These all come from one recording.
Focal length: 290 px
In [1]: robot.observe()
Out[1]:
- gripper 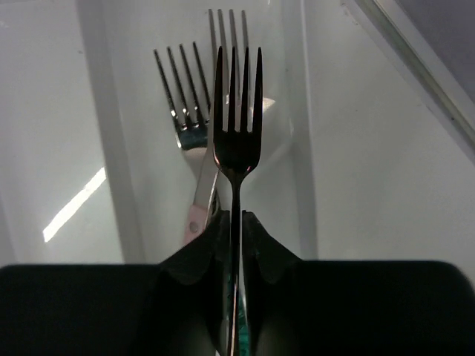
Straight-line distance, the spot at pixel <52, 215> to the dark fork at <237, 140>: 4.8 inches.
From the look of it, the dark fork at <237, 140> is 5.5 inches from the camera.
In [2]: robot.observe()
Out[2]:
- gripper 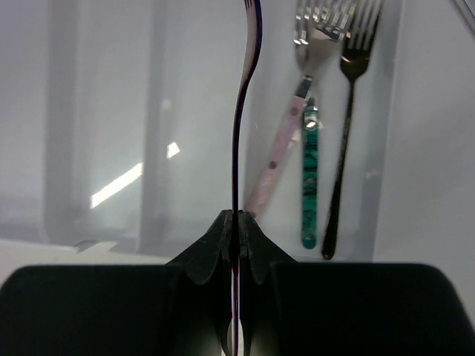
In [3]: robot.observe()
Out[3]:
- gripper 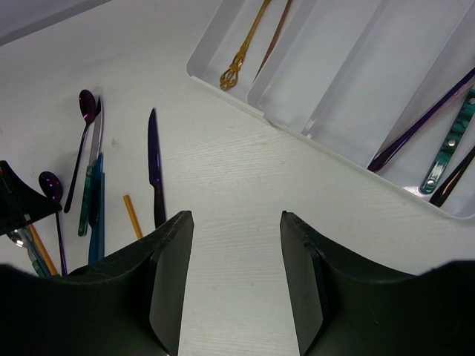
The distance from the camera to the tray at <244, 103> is 13.8 inches.
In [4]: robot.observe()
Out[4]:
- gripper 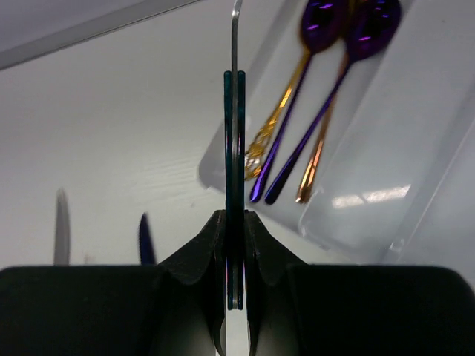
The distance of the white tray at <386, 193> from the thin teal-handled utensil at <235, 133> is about 7.4 inches.
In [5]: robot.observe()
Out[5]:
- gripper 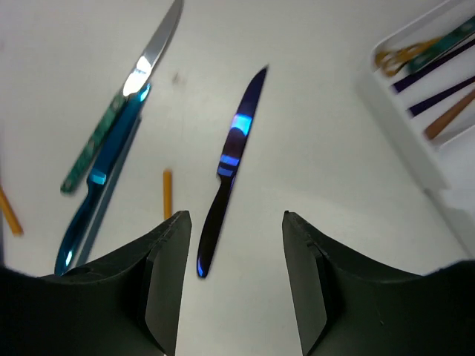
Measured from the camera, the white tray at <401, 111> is 9.4 inches away.
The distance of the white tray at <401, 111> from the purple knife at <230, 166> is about 6.1 inches.
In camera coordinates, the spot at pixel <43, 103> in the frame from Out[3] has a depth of 21.2 inches.
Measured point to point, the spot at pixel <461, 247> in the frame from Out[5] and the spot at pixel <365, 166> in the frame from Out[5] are 4.6 inches apart.
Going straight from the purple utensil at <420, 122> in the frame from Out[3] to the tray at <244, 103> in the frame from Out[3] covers 7.6 inches.
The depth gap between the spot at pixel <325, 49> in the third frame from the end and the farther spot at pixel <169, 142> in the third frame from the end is 2.8 inches.
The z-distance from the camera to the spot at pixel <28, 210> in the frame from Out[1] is 6.8 inches.
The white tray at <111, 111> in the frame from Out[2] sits 10.6 inches from the camera.
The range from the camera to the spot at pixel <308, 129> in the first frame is 6.8 inches.
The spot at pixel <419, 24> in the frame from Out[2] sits 9.5 inches from the camera.
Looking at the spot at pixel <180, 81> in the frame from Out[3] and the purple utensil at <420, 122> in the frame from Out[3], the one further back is the spot at pixel <180, 81> in the frame from Out[3].
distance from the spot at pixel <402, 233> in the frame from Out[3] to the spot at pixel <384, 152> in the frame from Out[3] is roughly 3.5 inches
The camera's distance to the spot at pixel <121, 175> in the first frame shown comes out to 6.8 inches.
